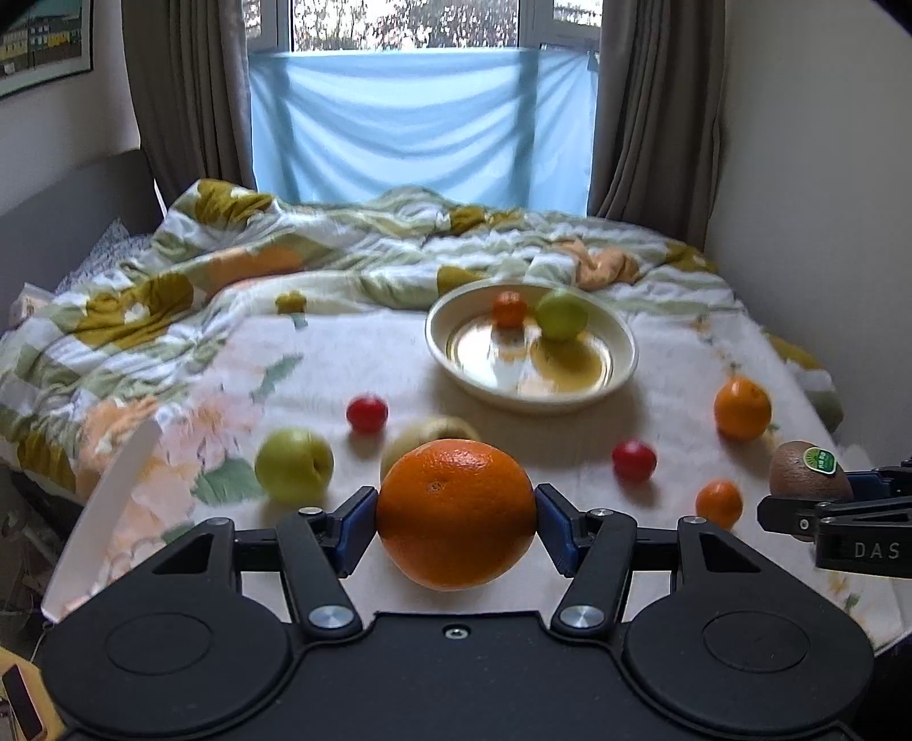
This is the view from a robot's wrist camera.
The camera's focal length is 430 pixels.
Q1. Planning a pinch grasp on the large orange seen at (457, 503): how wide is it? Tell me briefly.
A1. 4.8 cm wide.

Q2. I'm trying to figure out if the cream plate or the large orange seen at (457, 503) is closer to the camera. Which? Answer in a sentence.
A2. The large orange is nearer the lens.

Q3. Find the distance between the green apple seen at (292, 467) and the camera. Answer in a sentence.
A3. The green apple seen at (292, 467) sits about 24.6 cm away.

